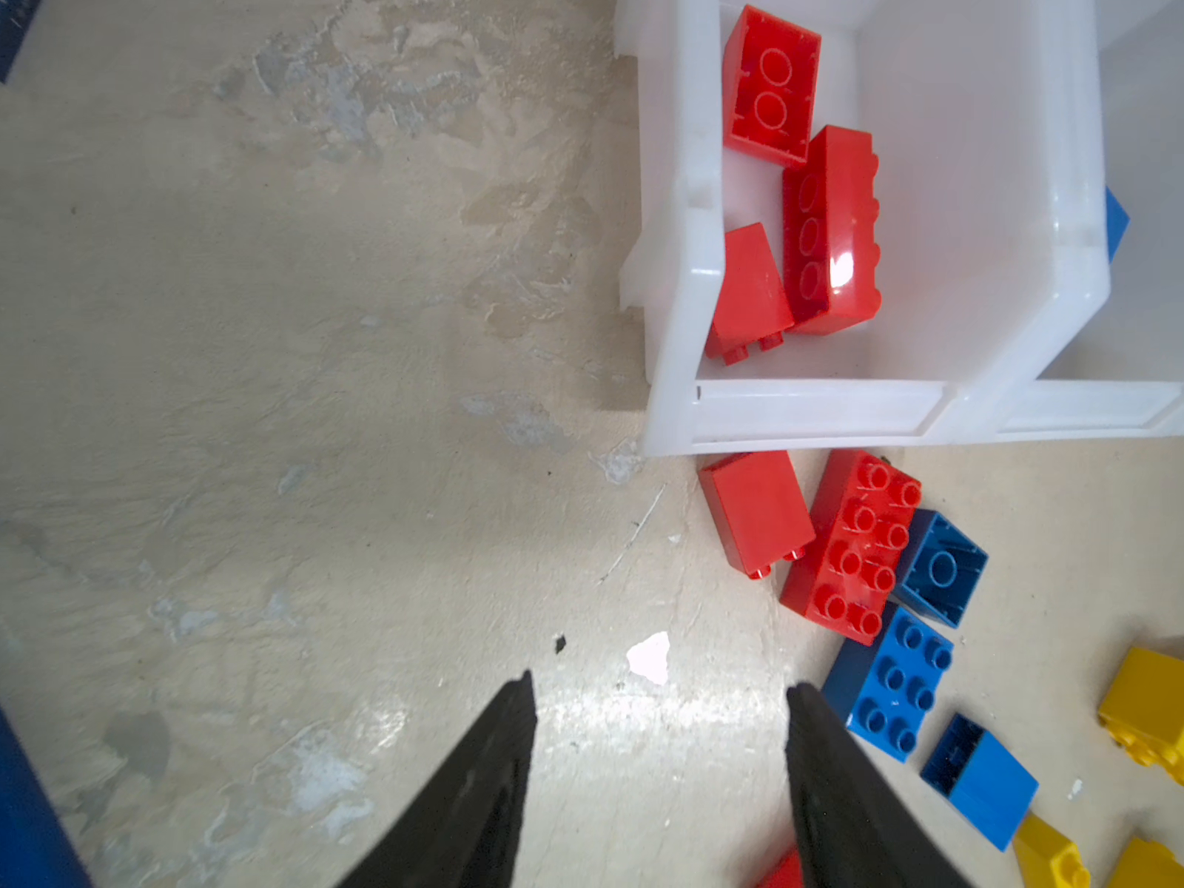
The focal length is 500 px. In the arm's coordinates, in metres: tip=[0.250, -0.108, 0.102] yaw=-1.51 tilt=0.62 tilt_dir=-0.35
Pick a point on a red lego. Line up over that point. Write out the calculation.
Red lego: pixel (832, 208)
Going straight down, the gripper lands at: (591, 604)
Gap right in the image ≈ 0.079 m
Gap up in the image ≈ 0.131 m
Image right, in the arm's axes = (cos(yaw), sin(yaw)) = (cos(-1.51), sin(-1.51)) = (0.061, -0.998)
Image up, in the arm's axes = (-sin(yaw), cos(yaw)) = (0.998, 0.061)
Move = gap right × image right + gap up × image up = 0.079 × (0.061, -0.998) + 0.131 × (0.998, 0.061) = (0.136, -0.071) m
Target = tip + move = (0.250, -0.108) + (0.136, -0.071) = (0.386, -0.179) m
Distance to move = √(0.136² + (-0.071)²) = 0.153 m
Lined up already (within 0.02 m)? 0.153 ≥ 0.02, so no
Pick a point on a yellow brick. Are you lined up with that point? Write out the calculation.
Yellow brick: pixel (1172, 713)
Going straight down, the gripper lands at: (591, 604)
Gap right in the image ≈ 0.259 m
Gap up in the image ≈ -0.058 m
Image right, in the arm's axes = (cos(yaw), sin(yaw)) = (cos(-1.51), sin(-1.51)) = (0.061, -0.998)
Image up, in the arm's axes = (-sin(yaw), cos(yaw)) = (0.998, 0.061)
Move = gap right × image right + gap up × image up = 0.259 × (0.061, -0.998) + (-0.058) × (0.998, 0.061) = (-0.042, -0.262) m
Target = tip + move = (0.250, -0.108) + (-0.042, -0.262) = (0.208, -0.370) m
Distance to move = √((-0.042)² + (-0.262)²) = 0.265 m
Lined up (within 0.02 m)? 0.265 ≥ 0.02, so no
